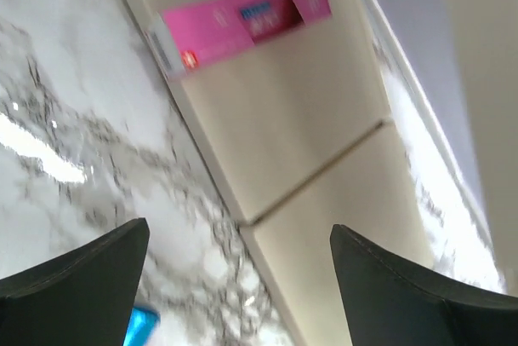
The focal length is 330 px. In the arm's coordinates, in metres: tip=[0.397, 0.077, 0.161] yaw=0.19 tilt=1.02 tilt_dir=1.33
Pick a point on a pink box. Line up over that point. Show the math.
Pink box: at (191, 37)
Going straight down, the gripper lands at: (143, 215)
Error right in the image ≈ 0.011 m
Error up in the image ≈ 0.120 m
Image right, in the arm's axes = (cos(yaw), sin(yaw)) = (cos(0.19), sin(0.19)) = (0.982, 0.189)
Image up, in the arm's axes = (-sin(yaw), cos(yaw)) = (-0.189, 0.982)
Move = error right × image right + error up × image up = 0.011 × (0.982, 0.189) + 0.120 × (-0.189, 0.982) = (-0.012, 0.120) m
Target = tip + move = (0.397, 0.077) + (-0.012, 0.120) = (0.385, 0.197) m
Distance to move = √((-0.012)² + 0.120²) = 0.121 m
Already lined up (within 0.02 m)? 0.121 ≥ 0.02, so no
